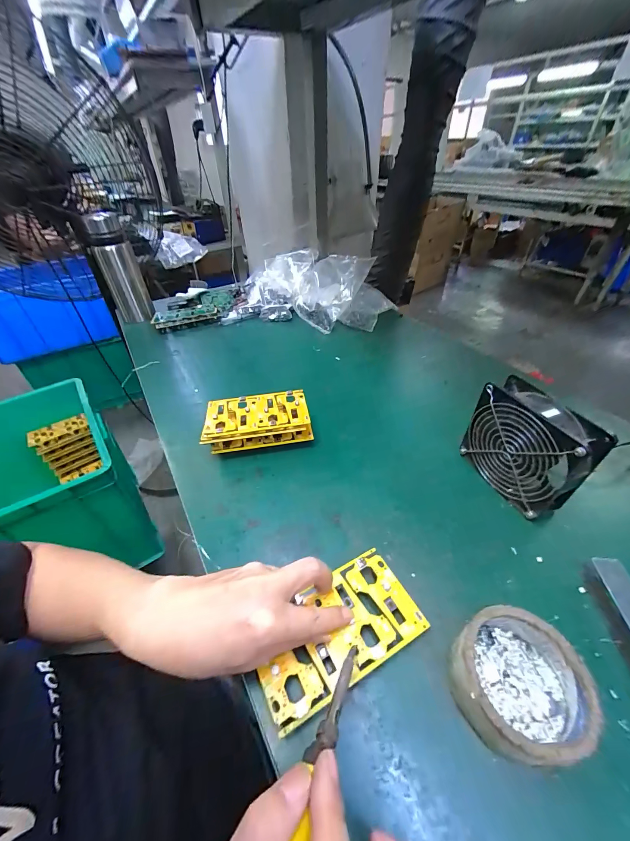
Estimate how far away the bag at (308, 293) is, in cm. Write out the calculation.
Endpoints: (244, 289), (395, 306)
Actual size ≈ 37.7 cm
Size in pixels = √((395 − 244)² + (306 − 289)²) = 152 px
Focal length ≈ 310 px
Depth = focal length × actual size / size in pixels = 310 × 37.7 / 152 = 76.9 cm
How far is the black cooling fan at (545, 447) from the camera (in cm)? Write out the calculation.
Endpoints: (480, 394), (599, 464)
Actual size ≈ 15.8 cm
Size in pixels = √((599 − 480)² + (464 − 394)²) = 138 px
Depth = focal length × actual size / size in pixels = 310 × 15.8 / 138 = 35.5 cm
